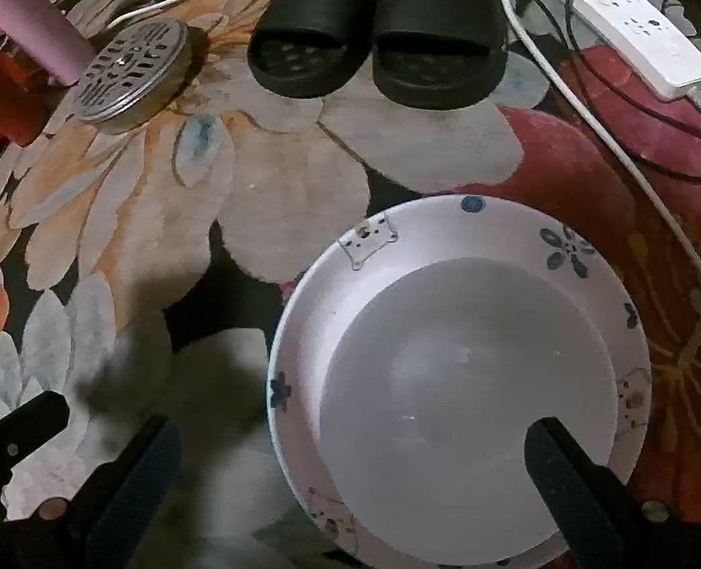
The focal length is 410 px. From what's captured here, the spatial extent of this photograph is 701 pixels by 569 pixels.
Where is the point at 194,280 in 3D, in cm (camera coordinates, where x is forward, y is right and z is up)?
(27.4, -10.9, 0.4)

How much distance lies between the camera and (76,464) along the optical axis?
255 mm

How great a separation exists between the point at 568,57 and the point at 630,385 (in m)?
0.269

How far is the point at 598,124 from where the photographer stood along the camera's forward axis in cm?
24.0

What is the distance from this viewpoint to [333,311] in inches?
8.02

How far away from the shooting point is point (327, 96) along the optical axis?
0.296 m

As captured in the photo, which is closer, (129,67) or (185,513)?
(185,513)

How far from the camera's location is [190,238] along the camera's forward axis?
0.284 metres

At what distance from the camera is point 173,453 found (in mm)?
98

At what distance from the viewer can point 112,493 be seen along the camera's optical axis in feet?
0.230

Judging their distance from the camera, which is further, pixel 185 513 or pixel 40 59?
pixel 40 59

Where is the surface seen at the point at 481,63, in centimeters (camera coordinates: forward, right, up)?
(25.9, 9.5, 16.2)

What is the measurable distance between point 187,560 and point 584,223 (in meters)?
0.354

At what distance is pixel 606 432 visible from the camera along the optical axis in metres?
0.128

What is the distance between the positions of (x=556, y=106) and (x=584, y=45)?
0.303 feet

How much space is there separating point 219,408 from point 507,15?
1.195 ft

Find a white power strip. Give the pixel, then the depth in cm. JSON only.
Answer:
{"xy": [629, 27], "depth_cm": 24.2}

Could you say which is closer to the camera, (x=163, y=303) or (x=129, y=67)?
(x=163, y=303)
